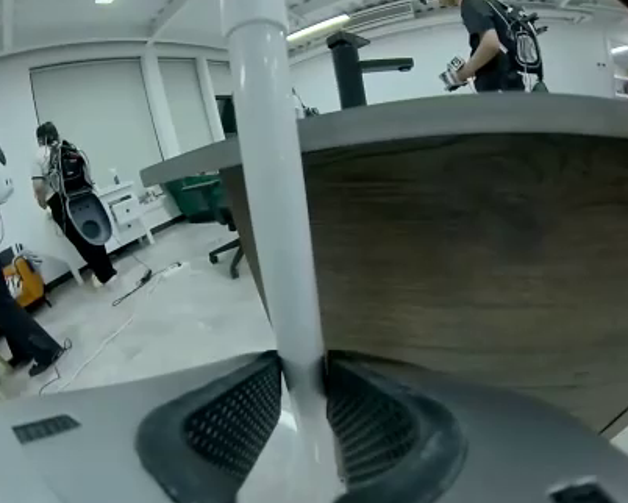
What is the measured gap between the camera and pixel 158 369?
0.909m

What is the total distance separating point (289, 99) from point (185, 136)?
4045 mm

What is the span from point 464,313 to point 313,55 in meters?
5.425

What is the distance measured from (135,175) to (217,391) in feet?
11.937

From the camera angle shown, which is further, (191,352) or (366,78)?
(366,78)

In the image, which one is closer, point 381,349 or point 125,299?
point 381,349

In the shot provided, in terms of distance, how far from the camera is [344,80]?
1.154ft

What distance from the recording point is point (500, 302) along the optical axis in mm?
114

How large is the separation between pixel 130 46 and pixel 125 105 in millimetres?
848

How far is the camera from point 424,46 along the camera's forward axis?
309.7 centimetres

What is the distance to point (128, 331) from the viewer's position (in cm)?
115.6

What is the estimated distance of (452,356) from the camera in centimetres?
14.9

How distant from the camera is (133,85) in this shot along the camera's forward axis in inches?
89.75

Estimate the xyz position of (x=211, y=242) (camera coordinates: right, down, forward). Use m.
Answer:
(-0.974, -0.073, 2.139)

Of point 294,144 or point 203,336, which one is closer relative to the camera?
point 294,144

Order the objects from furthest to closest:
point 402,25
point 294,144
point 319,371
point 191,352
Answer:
1. point 402,25
2. point 191,352
3. point 319,371
4. point 294,144

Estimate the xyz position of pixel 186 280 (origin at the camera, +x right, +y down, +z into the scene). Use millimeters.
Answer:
(-924, 221, 1596)

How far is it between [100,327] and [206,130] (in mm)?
3410

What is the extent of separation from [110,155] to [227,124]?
1.985 metres

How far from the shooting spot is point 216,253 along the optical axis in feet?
5.690

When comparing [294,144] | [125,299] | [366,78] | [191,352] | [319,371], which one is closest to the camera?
[294,144]

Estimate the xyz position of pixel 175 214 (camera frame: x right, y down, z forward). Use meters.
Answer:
(-1.992, -0.507, 3.077)

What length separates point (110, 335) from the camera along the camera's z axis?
1142mm
